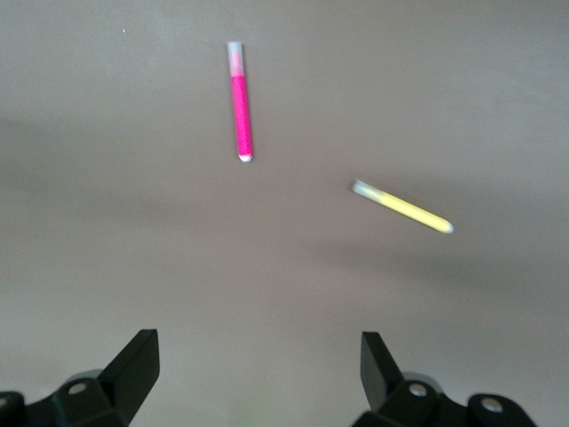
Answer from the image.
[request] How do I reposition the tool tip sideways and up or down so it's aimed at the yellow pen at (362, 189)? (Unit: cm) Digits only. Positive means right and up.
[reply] [10.6, 6.1]
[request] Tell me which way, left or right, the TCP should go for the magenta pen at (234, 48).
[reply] left
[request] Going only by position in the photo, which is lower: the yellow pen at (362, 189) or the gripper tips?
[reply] the gripper tips
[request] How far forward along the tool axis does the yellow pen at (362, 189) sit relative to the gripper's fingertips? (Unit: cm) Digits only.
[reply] 26.8
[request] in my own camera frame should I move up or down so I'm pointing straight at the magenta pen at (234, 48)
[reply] up
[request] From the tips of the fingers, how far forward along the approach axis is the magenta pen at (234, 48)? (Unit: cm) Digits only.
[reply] 24.7
